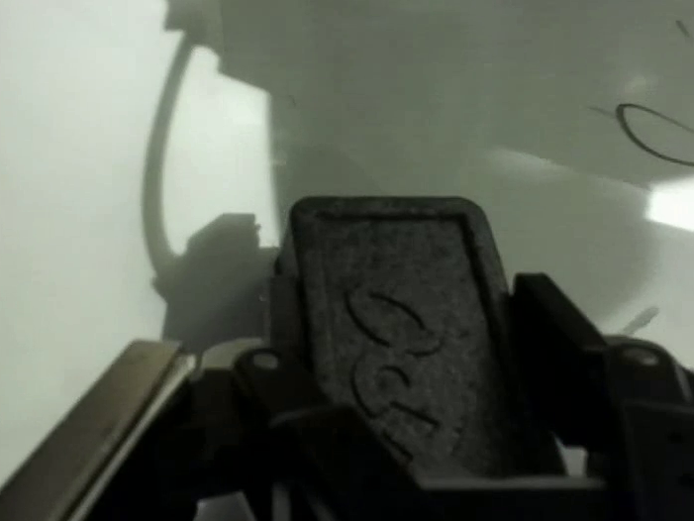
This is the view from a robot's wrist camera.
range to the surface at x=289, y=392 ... 11 cm.
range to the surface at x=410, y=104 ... 24 cm.
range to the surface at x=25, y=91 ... 23 cm.
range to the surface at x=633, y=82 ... 26 cm.
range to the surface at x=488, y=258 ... 17 cm.
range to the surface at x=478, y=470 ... 14 cm.
